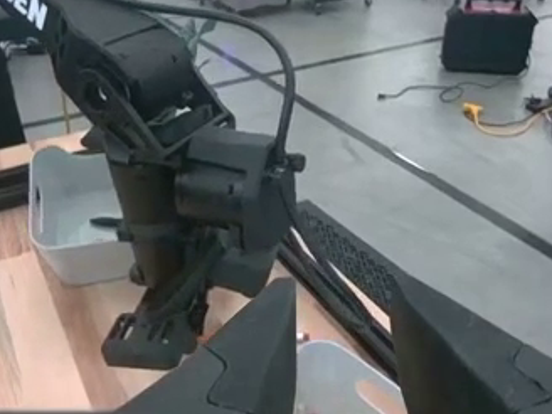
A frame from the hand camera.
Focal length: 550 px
I want to know how far the point at (x=317, y=254) is from the camera.
1: 29.7 cm 2: 41.7 cm 3: 58.5 cm
Answer:
3
i need the depth for the point at (x=480, y=374)
1: 4.7 cm 2: 6.6 cm
Answer:
2
Say the depth of the point at (x=359, y=10).
1: 292.6 cm 2: 490.3 cm
Answer:
2
What is the depth value of the point at (x=270, y=84)?
1: 916.2 cm 2: 558.6 cm 3: 207.6 cm 4: 340.5 cm
Answer:
4
Compute the depth of the point at (x=238, y=106) in camera coordinates.
1: 670.4 cm 2: 313.2 cm
Answer:
2
